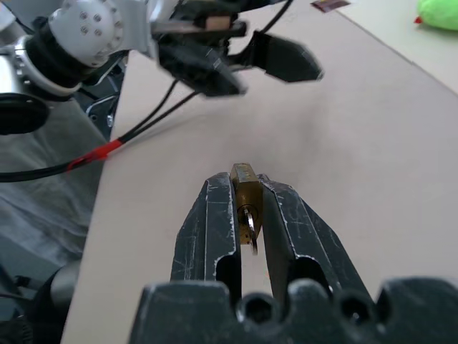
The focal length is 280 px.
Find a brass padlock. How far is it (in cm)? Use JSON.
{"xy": [245, 188], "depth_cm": 9.0}
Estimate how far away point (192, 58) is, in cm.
19.8
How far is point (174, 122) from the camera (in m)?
0.365
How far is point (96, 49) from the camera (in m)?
0.256
